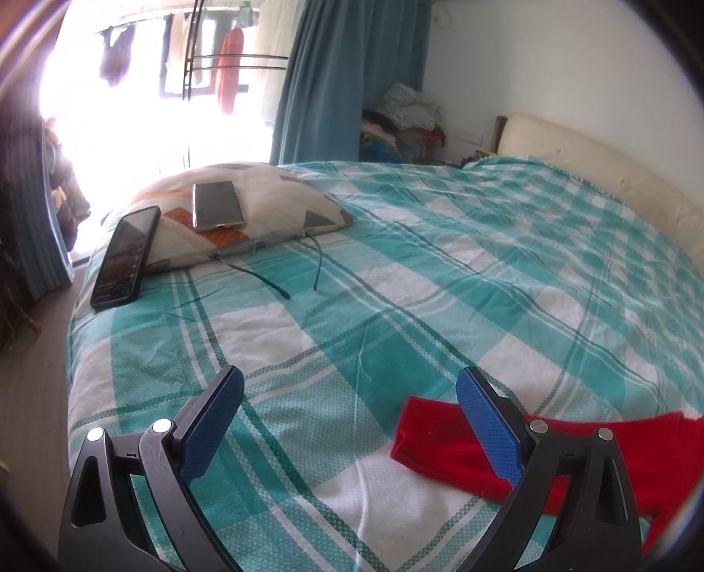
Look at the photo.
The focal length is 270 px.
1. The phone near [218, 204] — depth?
I'd say 37.0 centimeters.
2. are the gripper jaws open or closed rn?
open
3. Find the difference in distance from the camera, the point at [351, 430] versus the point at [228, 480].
Depth difference is 5.1 centimeters.
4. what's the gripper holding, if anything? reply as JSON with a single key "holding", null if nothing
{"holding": null}
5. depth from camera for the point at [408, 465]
Somewhere near 14.0 centimeters.
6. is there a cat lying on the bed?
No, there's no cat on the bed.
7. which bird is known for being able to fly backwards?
the hummingbird
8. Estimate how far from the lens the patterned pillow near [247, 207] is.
Looks like 38.3 centimeters.
